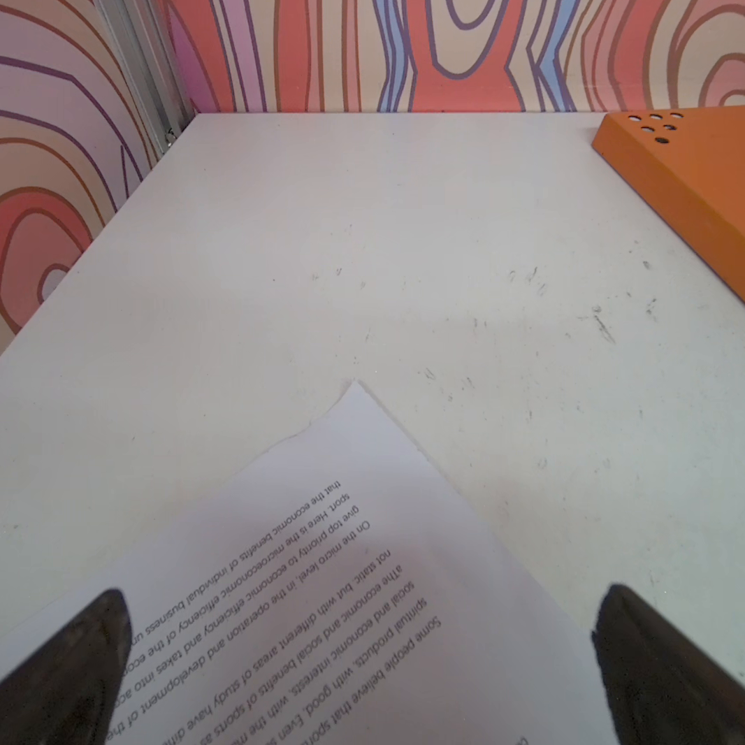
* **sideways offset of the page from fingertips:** left by 0.2 centimeters
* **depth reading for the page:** 15.5 centimeters
